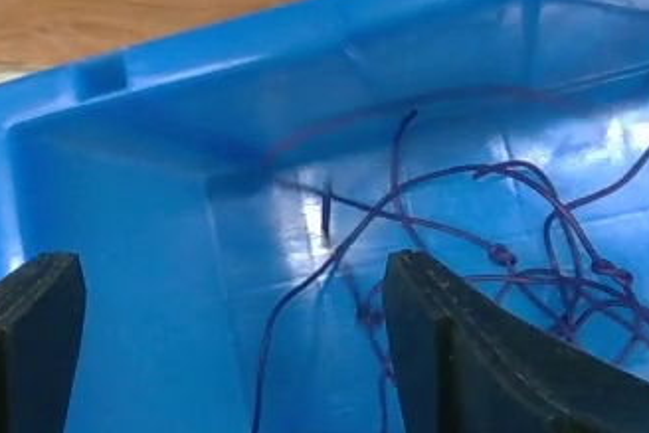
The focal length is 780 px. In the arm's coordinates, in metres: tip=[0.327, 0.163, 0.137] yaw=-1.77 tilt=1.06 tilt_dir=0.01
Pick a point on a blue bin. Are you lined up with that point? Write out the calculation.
Blue bin: pixel (551, 46)
Going straight down, the gripper lands at: (367, 279)
Error right in the image ≈ 0.060 m
Error up in the image ≈ 0.055 m
Image right, in the arm's axes = (cos(yaw), sin(yaw)) = (cos(-1.77), sin(-1.77)) = (-0.198, -0.980)
Image up, in the arm's axes = (-sin(yaw), cos(yaw)) = (0.980, -0.198)
Move = error right × image right + error up × image up = 0.060 × (-0.198, -0.980) + 0.055 × (0.980, -0.198) = (0.042, -0.070) m
New position = tip + move = (0.327, 0.163) + (0.042, -0.070) = (0.369, 0.093) m
Distance to move = √(0.042² + (-0.070)²) = 0.082 m
Lined up (within 0.02 m)? 0.082 ≥ 0.02, so no
